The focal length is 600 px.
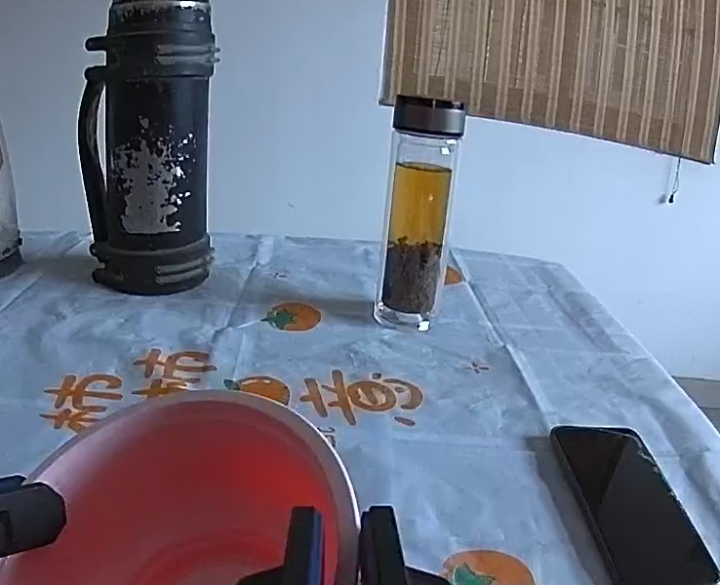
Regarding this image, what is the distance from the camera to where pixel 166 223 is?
0.58 m

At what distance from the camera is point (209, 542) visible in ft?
0.52

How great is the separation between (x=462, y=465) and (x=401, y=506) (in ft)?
0.21

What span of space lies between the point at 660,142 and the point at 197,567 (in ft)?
6.75

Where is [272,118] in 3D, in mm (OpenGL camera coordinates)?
(-262, 541, -1785)

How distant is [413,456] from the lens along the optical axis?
0.38 meters

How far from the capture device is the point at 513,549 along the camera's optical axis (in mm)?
307

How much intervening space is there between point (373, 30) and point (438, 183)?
4.433 ft

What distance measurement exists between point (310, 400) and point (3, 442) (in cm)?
22.4

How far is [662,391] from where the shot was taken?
1.640 ft

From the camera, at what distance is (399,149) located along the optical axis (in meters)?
0.54

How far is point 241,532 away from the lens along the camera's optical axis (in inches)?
6.14

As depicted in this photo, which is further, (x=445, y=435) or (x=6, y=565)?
(x=445, y=435)

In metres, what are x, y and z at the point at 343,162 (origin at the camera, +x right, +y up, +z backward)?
(-0.048, 0.406, -1.838)

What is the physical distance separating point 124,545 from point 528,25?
1.91 meters

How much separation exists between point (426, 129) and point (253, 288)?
0.26 metres

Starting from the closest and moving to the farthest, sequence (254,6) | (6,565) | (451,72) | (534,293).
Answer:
1. (6,565)
2. (534,293)
3. (254,6)
4. (451,72)

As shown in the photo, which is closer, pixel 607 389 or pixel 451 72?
pixel 607 389

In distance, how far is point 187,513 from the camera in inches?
6.37

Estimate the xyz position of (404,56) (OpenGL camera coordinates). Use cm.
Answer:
(14.2, 74.4, -177.4)

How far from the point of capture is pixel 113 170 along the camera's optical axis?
0.56m

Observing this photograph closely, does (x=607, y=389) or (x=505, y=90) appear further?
(x=505, y=90)

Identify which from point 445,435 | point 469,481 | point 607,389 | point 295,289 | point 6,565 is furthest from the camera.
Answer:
point 295,289
